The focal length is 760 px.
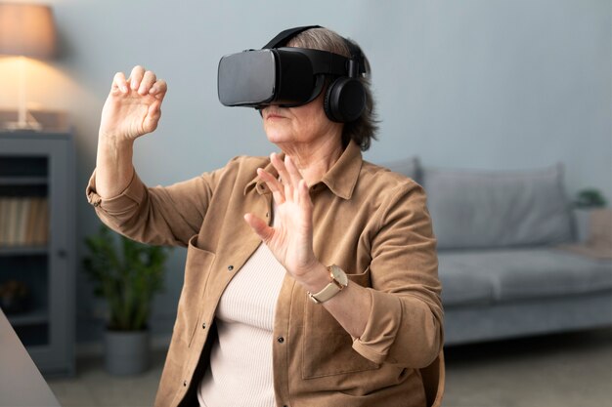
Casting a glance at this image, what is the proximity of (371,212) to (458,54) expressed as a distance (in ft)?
9.99

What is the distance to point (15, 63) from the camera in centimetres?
331

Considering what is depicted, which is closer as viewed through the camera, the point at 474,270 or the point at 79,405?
the point at 79,405

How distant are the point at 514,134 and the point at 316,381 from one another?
3.42m

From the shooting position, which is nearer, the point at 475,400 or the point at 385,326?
the point at 385,326

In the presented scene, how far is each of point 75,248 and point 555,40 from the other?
2.98 m

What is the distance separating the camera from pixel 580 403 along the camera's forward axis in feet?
10.1

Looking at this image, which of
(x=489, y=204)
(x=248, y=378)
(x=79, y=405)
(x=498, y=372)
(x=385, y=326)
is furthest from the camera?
(x=489, y=204)

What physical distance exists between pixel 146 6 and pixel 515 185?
2182 millimetres

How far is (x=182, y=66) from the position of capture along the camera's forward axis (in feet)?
11.7

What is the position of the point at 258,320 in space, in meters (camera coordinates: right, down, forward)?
(-0.08, 0.21, 1.35)

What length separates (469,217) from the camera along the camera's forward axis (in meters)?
4.02

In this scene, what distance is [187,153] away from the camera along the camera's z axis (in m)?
3.64

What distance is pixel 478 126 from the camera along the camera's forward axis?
4.32 meters

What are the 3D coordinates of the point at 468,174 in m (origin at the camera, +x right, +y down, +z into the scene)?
(0.88, -0.16, 4.09)

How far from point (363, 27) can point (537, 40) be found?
3.83 ft

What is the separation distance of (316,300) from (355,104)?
1.47 ft

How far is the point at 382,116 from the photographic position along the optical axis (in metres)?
4.02

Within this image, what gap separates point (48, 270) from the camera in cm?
316

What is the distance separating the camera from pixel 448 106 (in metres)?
4.21

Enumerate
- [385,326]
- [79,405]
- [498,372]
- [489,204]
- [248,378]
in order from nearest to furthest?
1. [385,326]
2. [248,378]
3. [79,405]
4. [498,372]
5. [489,204]

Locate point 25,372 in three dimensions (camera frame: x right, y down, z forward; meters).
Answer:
(-0.39, 0.23, 1.05)

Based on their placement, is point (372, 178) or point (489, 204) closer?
point (372, 178)
